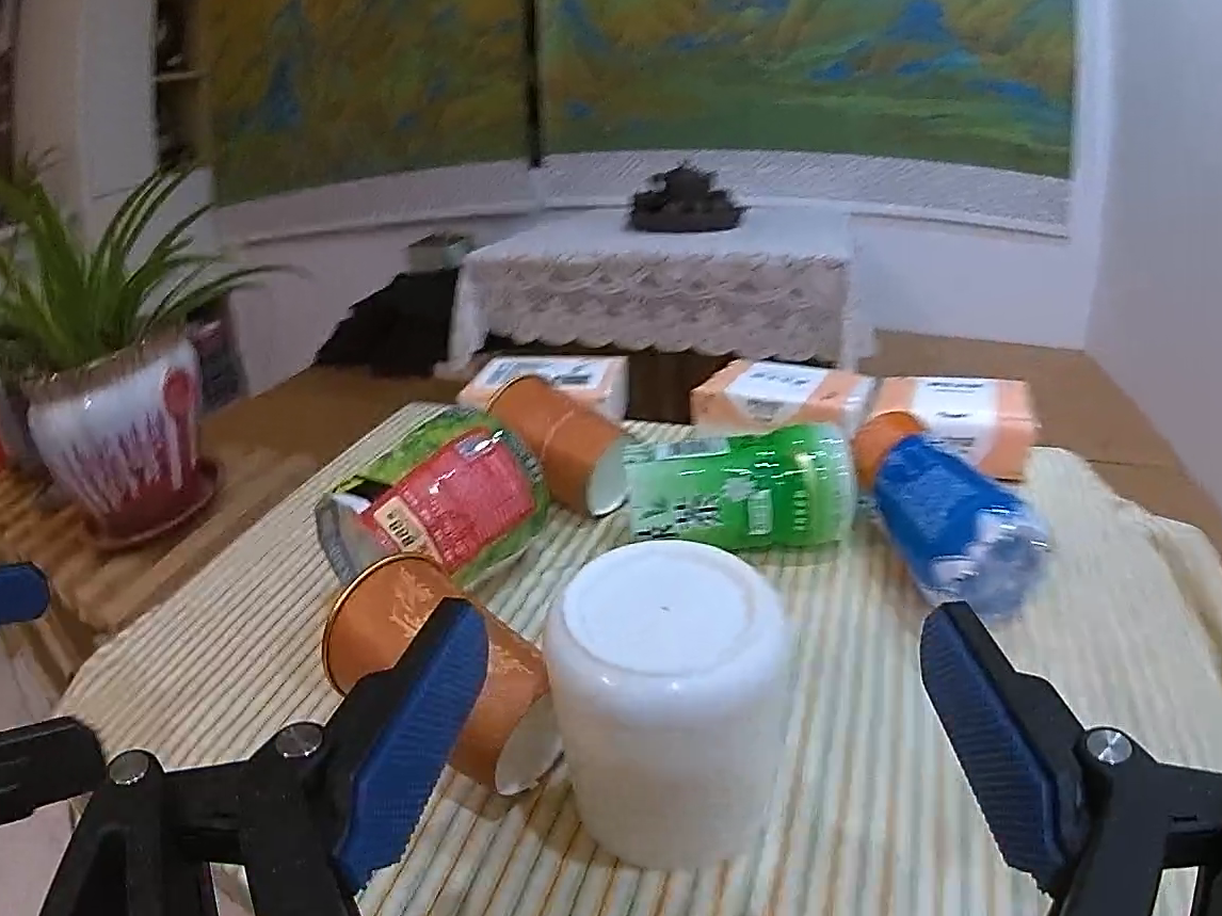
Which has the larger depth value, the potted plant at pixel (139, 371) or the white cup at pixel (665, 641)?
It would be the potted plant.
From this photo, how wide is the green cup at pixel (784, 487)?
Roughly 59 mm.
The green cup at pixel (784, 487), length end to end?
Roughly 114 mm.
